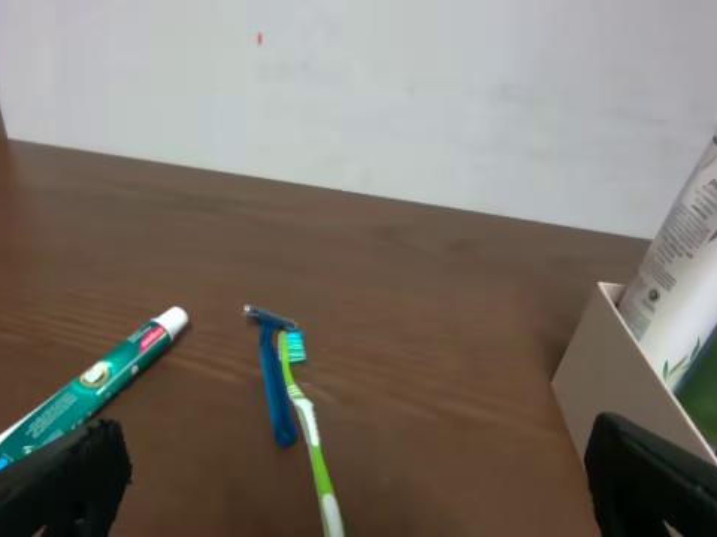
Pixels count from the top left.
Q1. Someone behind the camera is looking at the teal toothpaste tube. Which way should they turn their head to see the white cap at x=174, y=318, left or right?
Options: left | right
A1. right

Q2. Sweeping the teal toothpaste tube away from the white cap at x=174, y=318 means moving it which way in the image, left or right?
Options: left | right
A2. left

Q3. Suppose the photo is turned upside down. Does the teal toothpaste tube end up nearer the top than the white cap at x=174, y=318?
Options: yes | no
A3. yes

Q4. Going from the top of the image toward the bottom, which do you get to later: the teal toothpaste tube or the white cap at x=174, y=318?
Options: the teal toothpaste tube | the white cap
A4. the teal toothpaste tube

